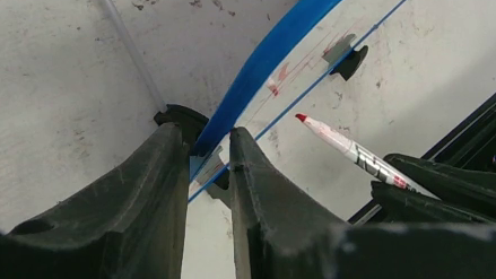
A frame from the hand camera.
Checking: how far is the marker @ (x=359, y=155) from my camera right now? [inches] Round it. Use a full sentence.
The distance between the lens and the marker @ (x=359, y=155) is 10 in.
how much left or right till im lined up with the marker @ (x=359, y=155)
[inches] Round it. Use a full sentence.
The TCP must translate sideways to align with the marker @ (x=359, y=155), by 3 in to the right.
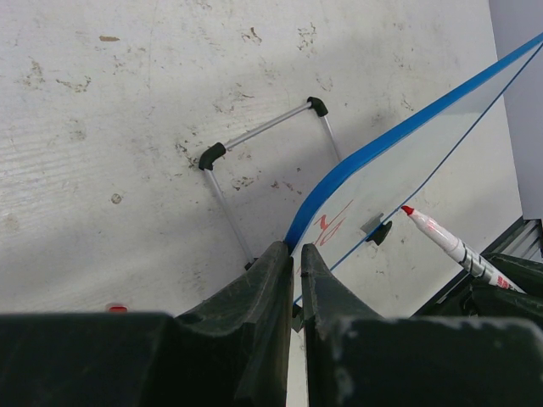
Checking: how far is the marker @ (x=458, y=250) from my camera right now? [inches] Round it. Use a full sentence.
The distance between the lens and the marker @ (x=458, y=250) is 7 in.
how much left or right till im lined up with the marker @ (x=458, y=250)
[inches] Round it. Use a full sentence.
The TCP must translate sideways to align with the marker @ (x=458, y=250), by 3 in to the right.
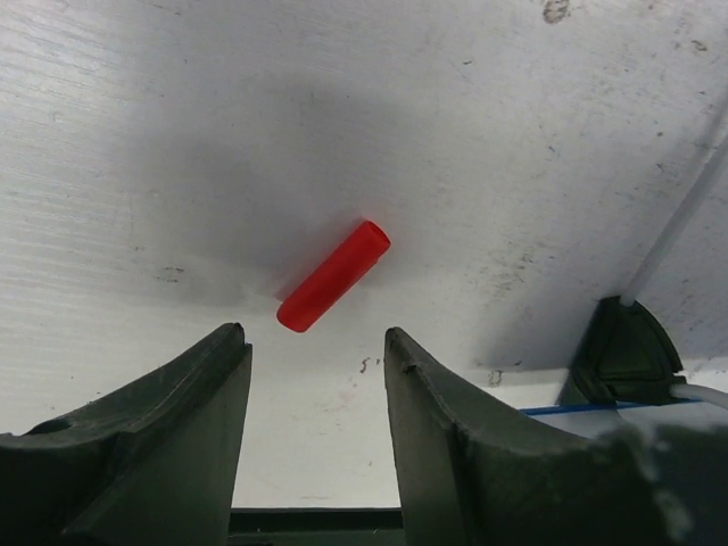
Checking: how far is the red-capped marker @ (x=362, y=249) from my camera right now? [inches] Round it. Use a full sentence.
The distance between the lens and the red-capped marker @ (x=362, y=249) is 6 in.
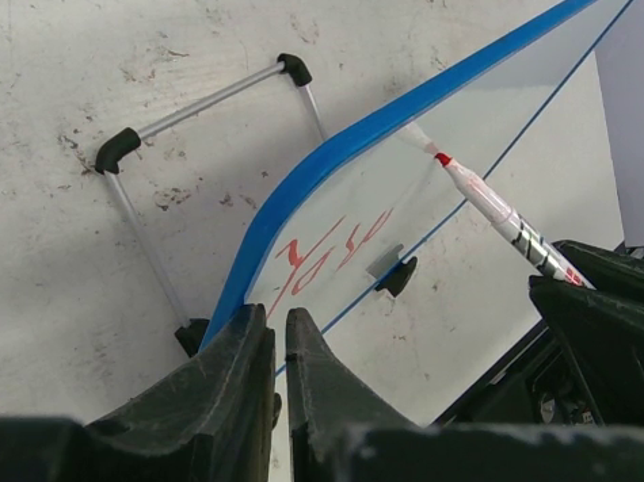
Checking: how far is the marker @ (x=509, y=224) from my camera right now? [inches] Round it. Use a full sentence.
The distance between the lens and the marker @ (x=509, y=224) is 8 in.
